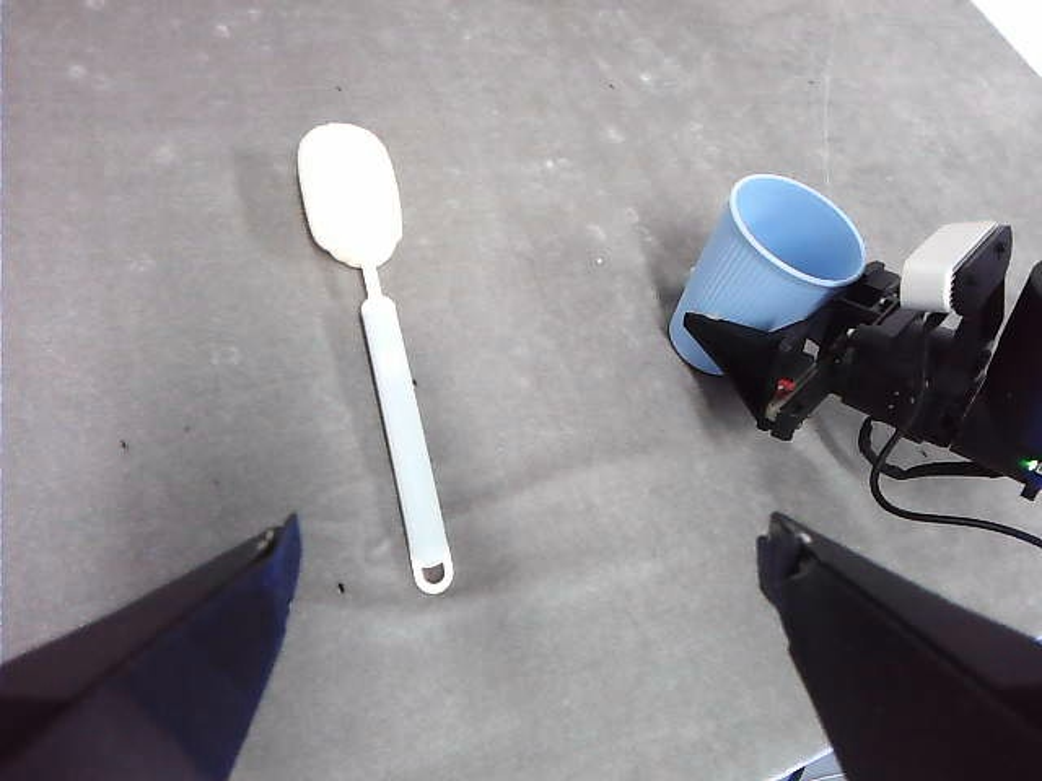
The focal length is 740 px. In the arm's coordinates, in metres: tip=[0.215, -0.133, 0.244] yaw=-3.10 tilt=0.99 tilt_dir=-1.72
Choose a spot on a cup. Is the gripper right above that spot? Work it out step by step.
Cup: at (766, 269)
Spot straight below the gripper: (381, 755)
Offset right in the image ≈ 0.158 m
Offset up in the image ≈ 0.218 m
Image right, in the arm's axes = (cos(yaw), sin(yaw)) = (cos(-3.10), sin(-3.10)) = (-0.999, -0.042)
Image up, in the arm's axes = (-sin(yaw), cos(yaw)) = (0.042, -0.999)
Move = offset right · image right + offset up · image up = 0.158 · (-0.999, -0.042) + 0.218 · (0.042, -0.999) = (-0.149, -0.224) m
Goal = tip + move = (0.215, -0.133) + (-0.149, -0.224) = (0.066, -0.357) m
Length of the move = √((-0.149)² + (-0.224)²) = 0.269 m
Lined up (within 0.02 m)? 0.269 ≥ 0.02, so no
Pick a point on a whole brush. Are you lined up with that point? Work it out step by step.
Whole brush: at (399, 409)
Spot straight below the gripper: (381, 755)
Offset right in the image ≈ -0.012 m (measured in the arm's xy plane; from this camera angle, the point appears right of the landing spot)
Offset up in the image ≈ 0.162 m
Image right, in the arm's axes = (cos(yaw), sin(yaw)) = (cos(-3.10), sin(-3.10)) = (-0.999, -0.042)
Image up, in the arm's axes = (-sin(yaw), cos(yaw)) = (0.042, -0.999)
Move = offset right · image right + offset up · image up = -0.012 · (-0.999, -0.042) + 0.162 · (0.042, -0.999) = (0.019, -0.161) m
Goal = tip + move = (0.215, -0.133) + (0.019, -0.161) = (0.234, -0.294) m
Length of the move = √(0.019² + (-0.161)²) = 0.162 m
Lined up (within 0.02 m)? 0.162 ≥ 0.02, so no
